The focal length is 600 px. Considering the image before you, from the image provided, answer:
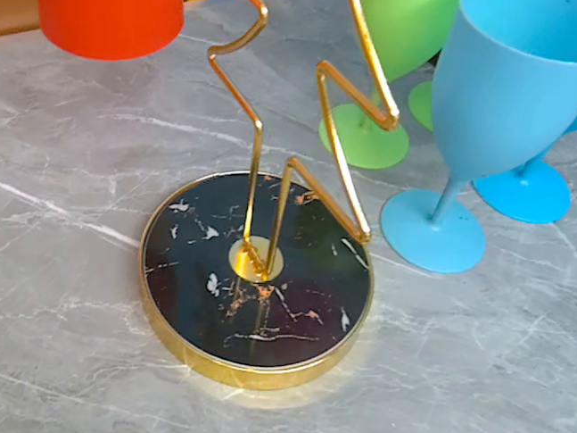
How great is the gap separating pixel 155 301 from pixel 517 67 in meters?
0.23

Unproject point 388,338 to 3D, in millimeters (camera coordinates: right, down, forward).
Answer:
(59, 74, 404)

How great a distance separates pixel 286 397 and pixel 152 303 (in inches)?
3.82

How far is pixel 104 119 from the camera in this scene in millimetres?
491

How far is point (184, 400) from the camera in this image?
350 millimetres

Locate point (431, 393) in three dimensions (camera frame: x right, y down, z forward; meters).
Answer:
(0.082, 0.101, 0.384)

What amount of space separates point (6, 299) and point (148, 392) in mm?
113

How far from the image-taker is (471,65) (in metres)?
0.34

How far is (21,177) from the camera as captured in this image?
0.43 meters

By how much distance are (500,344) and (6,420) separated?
0.31m

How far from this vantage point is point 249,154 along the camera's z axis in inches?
19.39

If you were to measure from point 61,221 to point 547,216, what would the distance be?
1.198 feet

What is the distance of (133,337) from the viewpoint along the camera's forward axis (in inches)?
14.51

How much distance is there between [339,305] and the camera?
15.24 inches

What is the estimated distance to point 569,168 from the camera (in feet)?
1.78

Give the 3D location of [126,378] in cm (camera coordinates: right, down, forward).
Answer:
(-10.1, 9.2, 35.1)

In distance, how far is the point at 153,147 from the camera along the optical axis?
18.81 inches

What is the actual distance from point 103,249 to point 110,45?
15.0 cm
